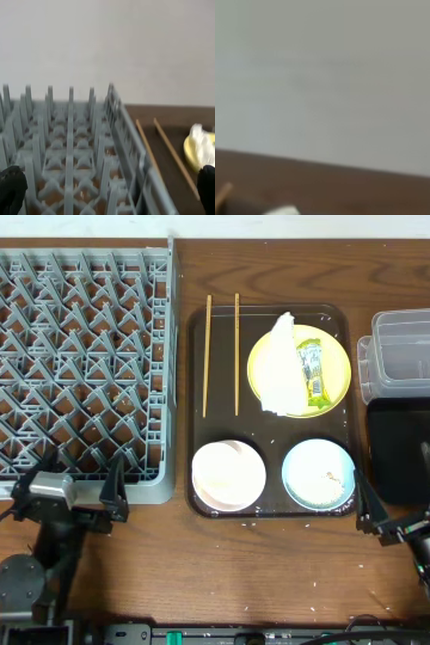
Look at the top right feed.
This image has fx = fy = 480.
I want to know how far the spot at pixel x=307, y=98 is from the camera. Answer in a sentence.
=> Seen from the camera, the spot at pixel x=307, y=98 lies at a depth of 65.2 cm.
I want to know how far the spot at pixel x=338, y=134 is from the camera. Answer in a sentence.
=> Seen from the camera, the spot at pixel x=338, y=134 lies at a depth of 65.6 cm.
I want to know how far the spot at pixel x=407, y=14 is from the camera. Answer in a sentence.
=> Seen from the camera, the spot at pixel x=407, y=14 lies at a depth of 59.1 cm.
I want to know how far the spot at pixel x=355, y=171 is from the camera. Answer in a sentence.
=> Seen from the camera, the spot at pixel x=355, y=171 lies at a depth of 65.3 cm.
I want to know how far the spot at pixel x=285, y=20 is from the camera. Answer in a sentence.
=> Seen from the camera, the spot at pixel x=285, y=20 lies at a depth of 62.9 cm.
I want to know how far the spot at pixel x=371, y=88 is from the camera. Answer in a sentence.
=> Seen from the camera, the spot at pixel x=371, y=88 lies at a depth of 62.7 cm.
